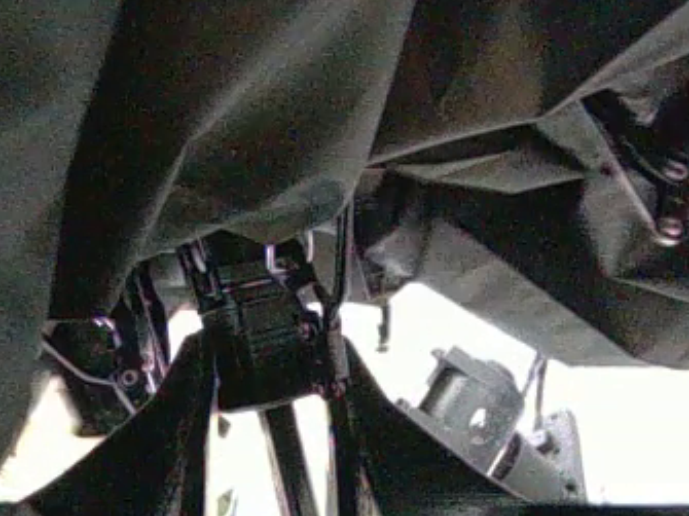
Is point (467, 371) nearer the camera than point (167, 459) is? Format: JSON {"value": false}
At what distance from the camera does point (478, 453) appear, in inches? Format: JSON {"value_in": 21.2}
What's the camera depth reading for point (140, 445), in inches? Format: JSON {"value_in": 3.5}
